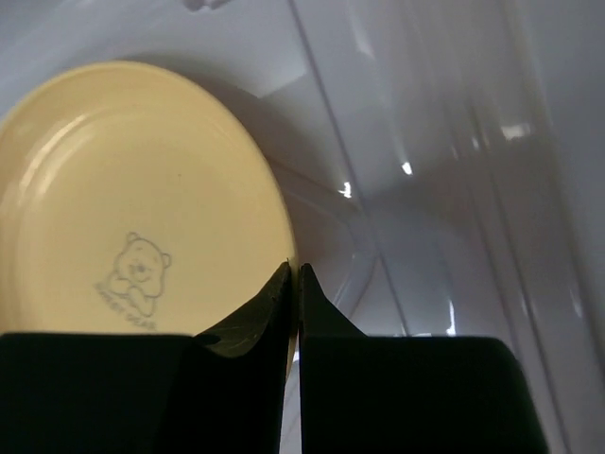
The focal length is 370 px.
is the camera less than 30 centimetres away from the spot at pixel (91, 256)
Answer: yes
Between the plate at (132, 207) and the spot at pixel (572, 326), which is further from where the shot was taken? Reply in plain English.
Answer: When the spot at pixel (572, 326) and the plate at (132, 207) are compared by camera distance, the farther is the plate at (132, 207).
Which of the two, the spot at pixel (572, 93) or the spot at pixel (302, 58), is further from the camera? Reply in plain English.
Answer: Between the spot at pixel (572, 93) and the spot at pixel (302, 58), the more distant from the lens is the spot at pixel (302, 58).
